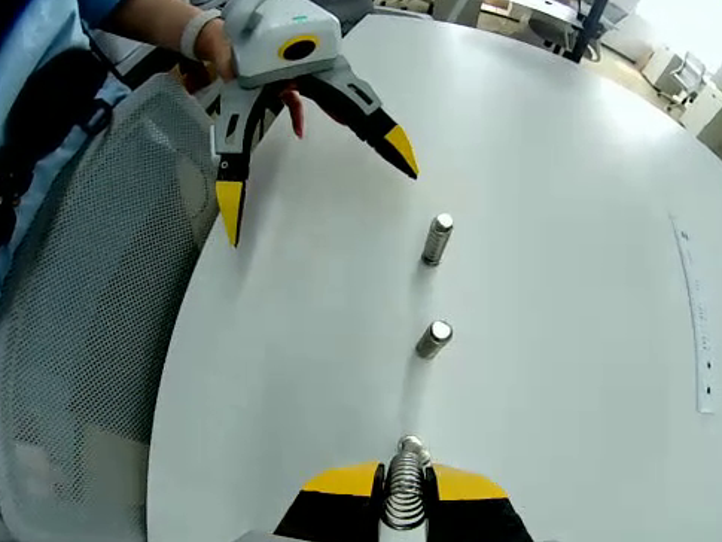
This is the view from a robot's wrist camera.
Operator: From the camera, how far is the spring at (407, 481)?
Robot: around 8.9cm
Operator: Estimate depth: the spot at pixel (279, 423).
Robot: around 21.4cm
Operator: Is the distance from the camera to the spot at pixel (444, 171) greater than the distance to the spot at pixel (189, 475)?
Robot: yes
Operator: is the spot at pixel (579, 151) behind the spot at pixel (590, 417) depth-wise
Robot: yes
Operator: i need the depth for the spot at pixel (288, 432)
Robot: around 21.1cm
